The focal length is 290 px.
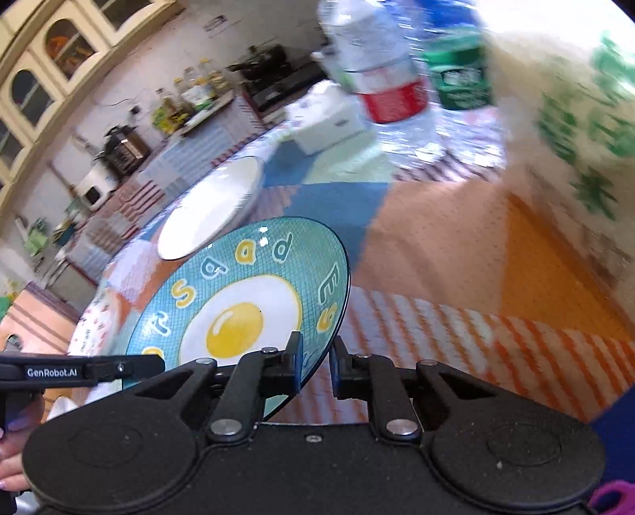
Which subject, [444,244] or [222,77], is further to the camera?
[222,77]

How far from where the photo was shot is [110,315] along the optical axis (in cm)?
43.4

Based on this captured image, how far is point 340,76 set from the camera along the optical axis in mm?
343

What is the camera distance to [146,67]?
3.879 ft

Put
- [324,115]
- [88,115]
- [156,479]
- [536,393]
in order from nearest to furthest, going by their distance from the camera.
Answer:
[156,479] < [536,393] < [324,115] < [88,115]

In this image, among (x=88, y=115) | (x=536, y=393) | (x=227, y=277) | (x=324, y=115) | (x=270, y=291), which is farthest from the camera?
(x=88, y=115)

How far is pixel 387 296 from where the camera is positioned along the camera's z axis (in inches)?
8.34

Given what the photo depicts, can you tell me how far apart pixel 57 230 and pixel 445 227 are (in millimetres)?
2259

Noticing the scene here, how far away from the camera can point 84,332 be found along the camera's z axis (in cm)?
44.2

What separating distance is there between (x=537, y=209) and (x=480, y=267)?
6.1cm

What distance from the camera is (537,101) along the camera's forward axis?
9.7cm

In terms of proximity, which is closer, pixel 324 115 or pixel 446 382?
pixel 446 382

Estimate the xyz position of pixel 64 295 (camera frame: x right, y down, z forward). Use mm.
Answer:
(-1682, 222, 1432)

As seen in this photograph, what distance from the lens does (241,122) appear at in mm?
1172

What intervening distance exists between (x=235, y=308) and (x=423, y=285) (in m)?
0.14

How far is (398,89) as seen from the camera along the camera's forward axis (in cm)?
21.8

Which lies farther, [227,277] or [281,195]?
[281,195]

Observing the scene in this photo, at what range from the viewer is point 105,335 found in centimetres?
40.3

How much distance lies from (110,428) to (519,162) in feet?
0.76

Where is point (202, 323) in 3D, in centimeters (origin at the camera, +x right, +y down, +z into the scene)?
(-8.7, 5.0, 21.1)

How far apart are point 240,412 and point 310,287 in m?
0.12

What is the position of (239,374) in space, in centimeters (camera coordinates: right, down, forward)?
(-2.3, 3.4, 7.9)

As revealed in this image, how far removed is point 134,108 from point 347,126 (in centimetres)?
157.4
